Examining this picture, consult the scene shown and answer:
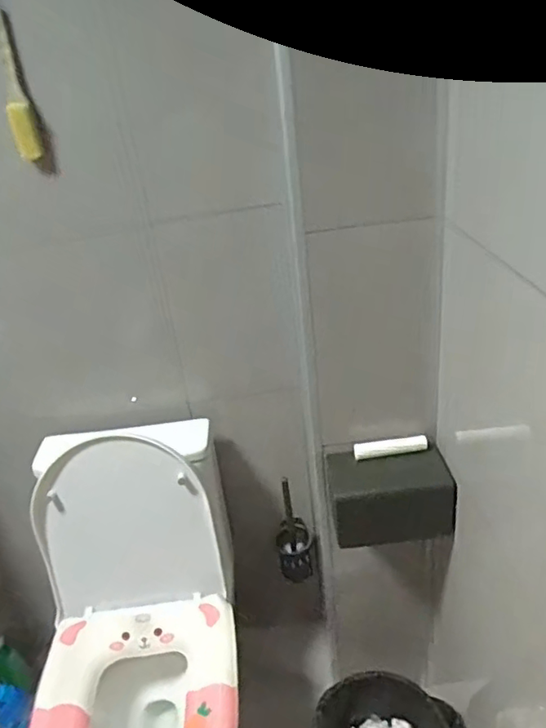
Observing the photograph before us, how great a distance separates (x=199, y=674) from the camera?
1.126 meters

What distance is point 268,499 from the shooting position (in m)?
1.558

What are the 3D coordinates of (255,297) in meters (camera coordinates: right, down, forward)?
(-0.045, -0.167, 1.444)

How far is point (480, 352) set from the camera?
1.011m

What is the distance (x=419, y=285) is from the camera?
95.0 cm

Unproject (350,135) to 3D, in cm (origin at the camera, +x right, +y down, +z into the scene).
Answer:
(10.9, -32.2, 81.8)

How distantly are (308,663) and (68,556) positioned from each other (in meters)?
0.798

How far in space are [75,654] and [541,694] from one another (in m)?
0.912

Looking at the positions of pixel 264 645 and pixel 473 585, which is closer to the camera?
pixel 473 585

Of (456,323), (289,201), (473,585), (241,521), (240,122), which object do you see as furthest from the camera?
(241,521)

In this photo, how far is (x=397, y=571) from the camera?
1.239 metres

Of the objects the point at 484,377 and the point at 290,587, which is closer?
the point at 484,377

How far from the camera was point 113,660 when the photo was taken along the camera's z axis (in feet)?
3.762

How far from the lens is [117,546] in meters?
1.214

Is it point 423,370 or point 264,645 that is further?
point 264,645

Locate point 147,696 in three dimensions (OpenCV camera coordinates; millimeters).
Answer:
(-270, 715, 1214)

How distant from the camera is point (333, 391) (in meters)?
1.017

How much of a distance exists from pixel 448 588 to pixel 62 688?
788 mm

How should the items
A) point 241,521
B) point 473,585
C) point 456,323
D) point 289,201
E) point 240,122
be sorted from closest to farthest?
point 289,201, point 456,323, point 473,585, point 240,122, point 241,521

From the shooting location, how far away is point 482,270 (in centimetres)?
94.2

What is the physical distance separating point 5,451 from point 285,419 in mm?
692

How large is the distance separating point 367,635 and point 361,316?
741 millimetres

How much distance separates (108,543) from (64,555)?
0.092 meters
